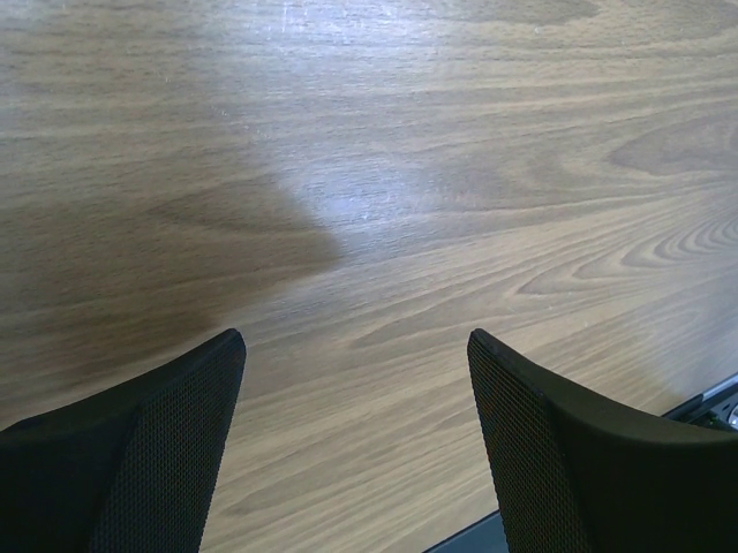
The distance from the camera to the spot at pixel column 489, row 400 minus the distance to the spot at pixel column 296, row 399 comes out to -0.065m.
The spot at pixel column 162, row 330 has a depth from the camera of 0.148m.
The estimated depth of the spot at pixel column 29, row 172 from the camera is 0.115m.
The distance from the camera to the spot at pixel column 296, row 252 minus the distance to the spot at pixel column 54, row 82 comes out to 0.053m.
